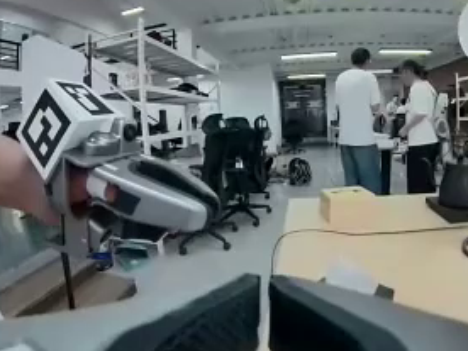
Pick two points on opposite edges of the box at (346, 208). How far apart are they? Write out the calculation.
True span: about 19.0 cm
Endpoints: (321, 208), (377, 208)
Span in pixels = 377 - 321 = 56 px
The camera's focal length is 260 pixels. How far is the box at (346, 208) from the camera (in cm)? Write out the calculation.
Depth = focal length * true span / span in pixels = 260 * 19.0 / 56 = 88.2 cm
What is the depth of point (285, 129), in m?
5.150
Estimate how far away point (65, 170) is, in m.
0.183
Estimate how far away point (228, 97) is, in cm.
517.9
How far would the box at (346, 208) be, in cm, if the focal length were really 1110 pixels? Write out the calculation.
Depth = focal length * true span / span in pixels = 1110 * 19.0 / 56 = 376.6 cm
